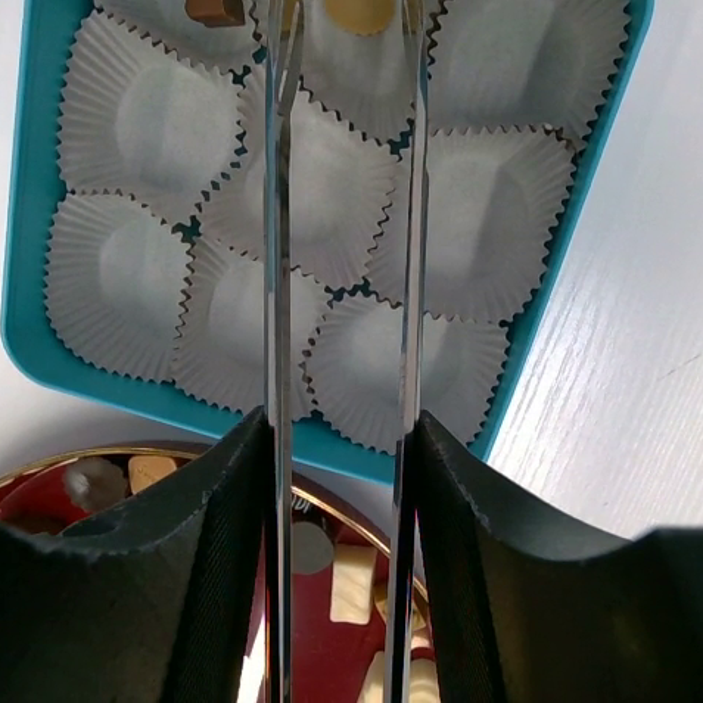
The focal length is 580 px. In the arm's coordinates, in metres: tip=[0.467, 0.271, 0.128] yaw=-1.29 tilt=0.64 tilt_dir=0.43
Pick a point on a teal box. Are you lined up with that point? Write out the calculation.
Teal box: pixel (52, 16)
Going straight down, the gripper lands at: (370, 334)
Gap right in the image ≈ -0.103 m
Gap up in the image ≈ 0.113 m
Image right, in the arm's axes = (cos(yaw), sin(yaw)) = (cos(-1.29), sin(-1.29)) = (0.277, -0.961)
Image up, in the arm's axes = (-sin(yaw), cos(yaw)) = (0.961, 0.277)
Move = gap right × image right + gap up × image up = -0.103 × (0.277, -0.961) + 0.113 × (0.961, 0.277) = (0.080, 0.130) m
Goal = tip + move = (0.467, 0.271) + (0.080, 0.130) = (0.547, 0.401) m
Length of the move = √(0.080² + 0.130²) = 0.153 m
Lined up (within 0.02 m)? 0.153 ≥ 0.02, so no
